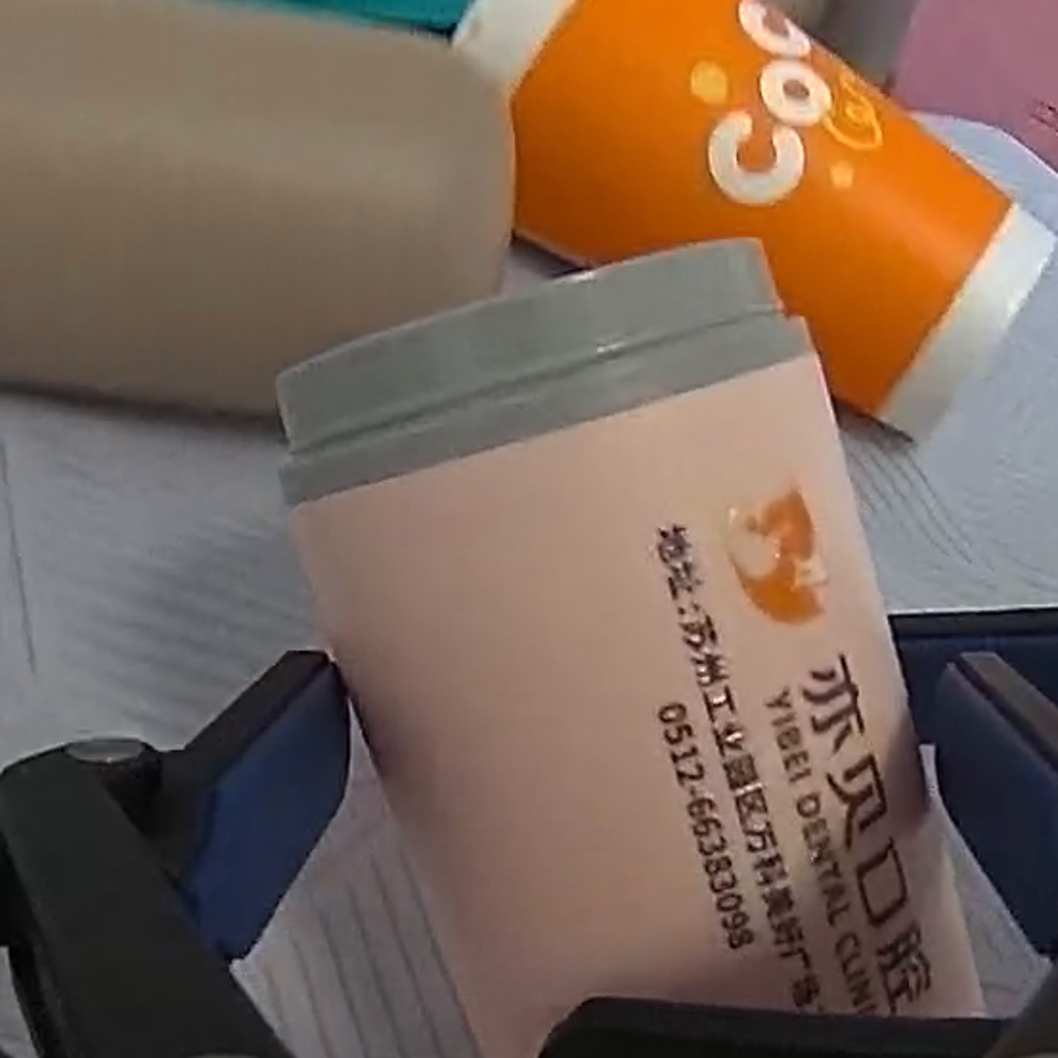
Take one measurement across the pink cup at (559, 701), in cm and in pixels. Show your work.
Real span ≈ 5.3 cm
Edges: (372, 753), (885, 613)
Apparent span = √((885 - 372)² + (753 - 613)²) = 532 px
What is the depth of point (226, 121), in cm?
23.3
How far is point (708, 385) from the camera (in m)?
0.130
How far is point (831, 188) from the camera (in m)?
0.306
